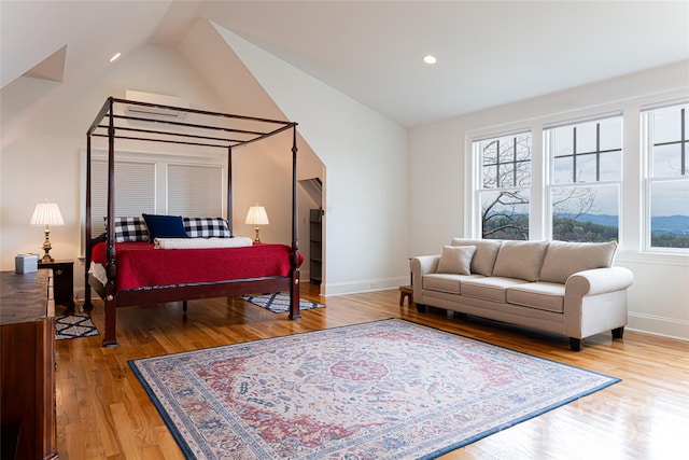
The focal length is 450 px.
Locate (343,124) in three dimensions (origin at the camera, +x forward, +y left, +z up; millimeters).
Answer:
(6121, 7, 1446)

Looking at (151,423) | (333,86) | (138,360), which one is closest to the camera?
(151,423)

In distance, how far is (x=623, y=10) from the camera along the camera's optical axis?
3449 mm

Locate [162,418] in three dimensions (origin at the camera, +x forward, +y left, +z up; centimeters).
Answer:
(238, 97, -100)

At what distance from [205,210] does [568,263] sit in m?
4.80

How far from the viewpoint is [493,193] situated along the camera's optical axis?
568 centimetres

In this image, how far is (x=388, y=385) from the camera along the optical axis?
113 inches

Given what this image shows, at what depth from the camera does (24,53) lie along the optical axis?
8.61 ft

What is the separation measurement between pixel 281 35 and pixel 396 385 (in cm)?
389

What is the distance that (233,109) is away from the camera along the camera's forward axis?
660cm

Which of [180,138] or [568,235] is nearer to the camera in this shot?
[568,235]

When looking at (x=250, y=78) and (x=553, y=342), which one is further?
(x=250, y=78)

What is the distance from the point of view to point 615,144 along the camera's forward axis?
4.51 m

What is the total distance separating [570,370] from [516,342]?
756 millimetres

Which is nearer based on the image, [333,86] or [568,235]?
[568,235]

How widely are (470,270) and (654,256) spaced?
173cm

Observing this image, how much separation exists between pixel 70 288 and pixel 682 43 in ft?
21.0

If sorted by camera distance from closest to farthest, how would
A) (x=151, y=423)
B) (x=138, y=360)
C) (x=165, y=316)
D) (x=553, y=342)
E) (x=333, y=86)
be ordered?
(x=151, y=423) < (x=138, y=360) < (x=553, y=342) < (x=165, y=316) < (x=333, y=86)

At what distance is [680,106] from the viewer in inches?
157

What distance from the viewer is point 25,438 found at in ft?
5.40

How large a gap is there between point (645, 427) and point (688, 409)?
0.43m

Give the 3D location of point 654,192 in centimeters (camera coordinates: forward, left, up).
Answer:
(420, -291, 35)

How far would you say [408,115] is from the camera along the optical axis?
632 cm
